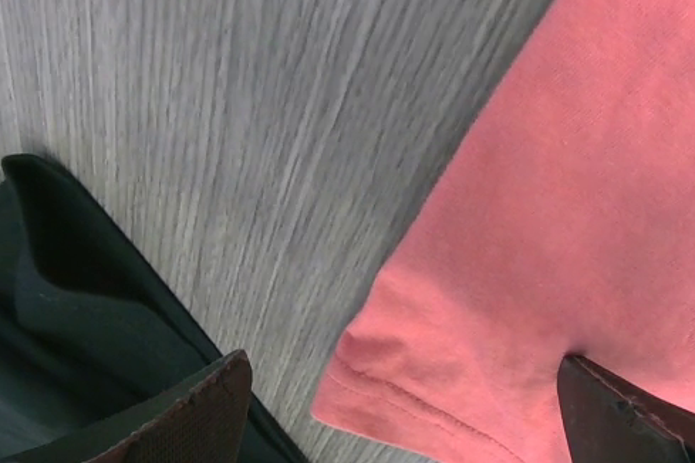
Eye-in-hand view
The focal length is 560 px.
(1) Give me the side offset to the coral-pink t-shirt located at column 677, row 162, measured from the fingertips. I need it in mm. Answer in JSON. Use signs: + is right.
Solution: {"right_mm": 56}
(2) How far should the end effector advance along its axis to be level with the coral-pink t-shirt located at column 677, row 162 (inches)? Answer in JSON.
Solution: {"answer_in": 0.4}
